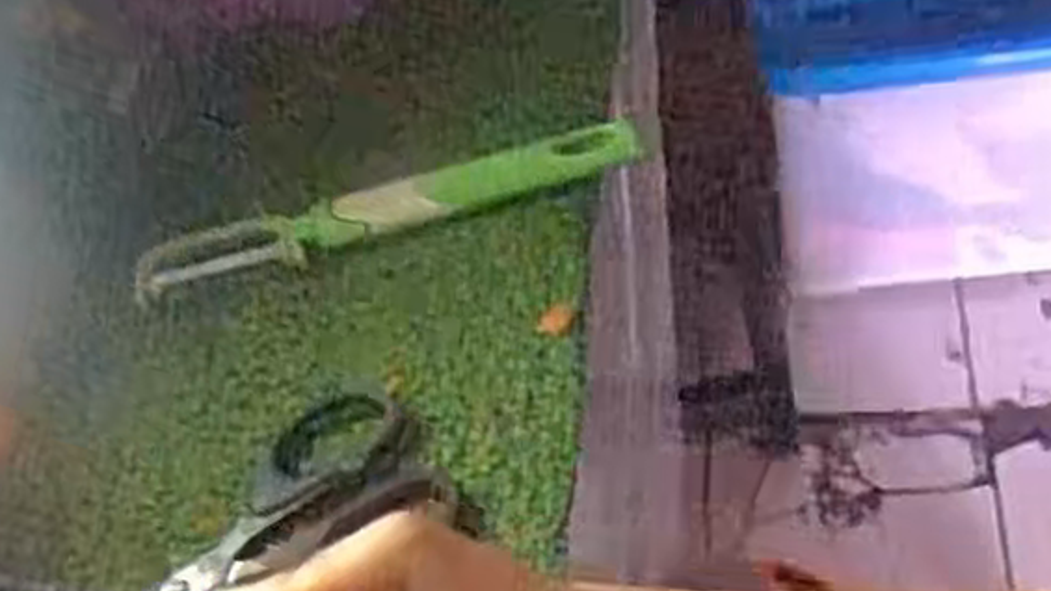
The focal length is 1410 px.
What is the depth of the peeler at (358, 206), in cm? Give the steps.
Edge pixels: (133, 279), (643, 142)
Actual size ≈ 17.8 cm
Size in pixels = √((643 − 133)² + (279 − 142)²) = 528 px
Depth = focal length × actual size / size in pixels = 1410 × 17.8 / 528 = 47.5 cm
